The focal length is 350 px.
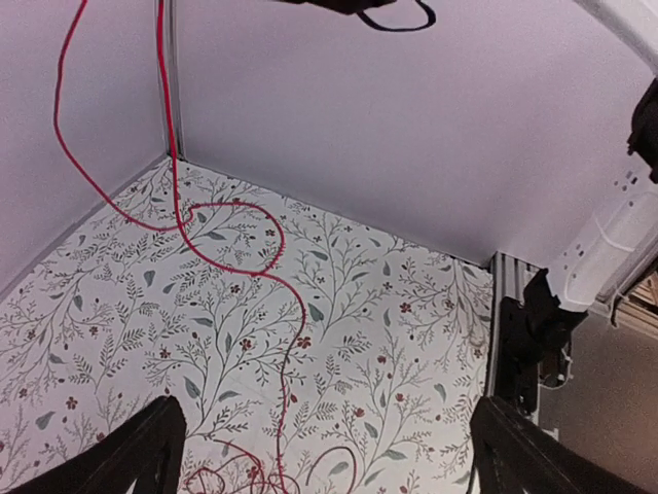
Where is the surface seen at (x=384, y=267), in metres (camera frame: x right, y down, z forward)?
(0.094, 0.040, 0.559)

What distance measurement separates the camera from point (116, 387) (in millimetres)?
350

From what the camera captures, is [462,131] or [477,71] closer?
[477,71]

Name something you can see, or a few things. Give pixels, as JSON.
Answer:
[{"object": "red cable", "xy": [168, 103]}]

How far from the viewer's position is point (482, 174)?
547 millimetres

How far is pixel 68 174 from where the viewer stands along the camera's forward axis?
493mm

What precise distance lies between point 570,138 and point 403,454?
0.515 meters

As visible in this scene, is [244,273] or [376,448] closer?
[376,448]

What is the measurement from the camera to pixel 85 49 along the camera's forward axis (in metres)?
0.419

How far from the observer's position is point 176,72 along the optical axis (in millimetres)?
622

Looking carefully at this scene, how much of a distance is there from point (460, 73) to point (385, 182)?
9.54 inches

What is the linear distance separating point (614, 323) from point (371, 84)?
2.153 ft

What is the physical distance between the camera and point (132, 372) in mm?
368

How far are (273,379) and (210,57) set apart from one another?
1.871ft

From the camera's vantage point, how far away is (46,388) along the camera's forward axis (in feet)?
1.052

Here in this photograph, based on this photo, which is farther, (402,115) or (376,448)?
(402,115)

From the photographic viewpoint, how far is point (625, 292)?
0.532 metres

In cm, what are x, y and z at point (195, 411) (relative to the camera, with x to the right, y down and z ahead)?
(-14.9, 19.4, 35.3)
